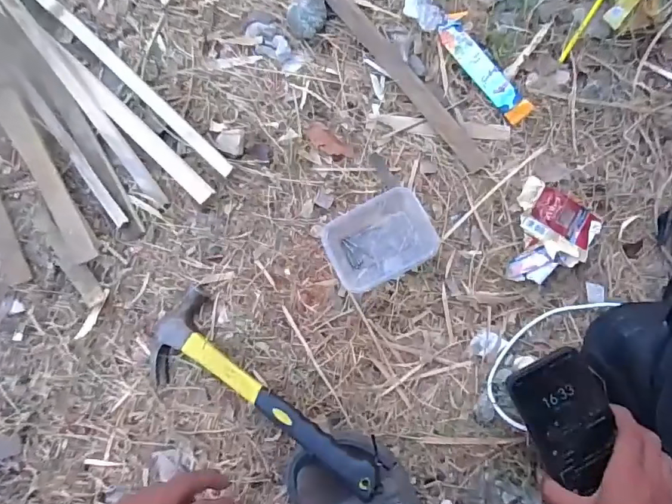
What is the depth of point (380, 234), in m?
0.465
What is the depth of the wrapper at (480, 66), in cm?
54.3
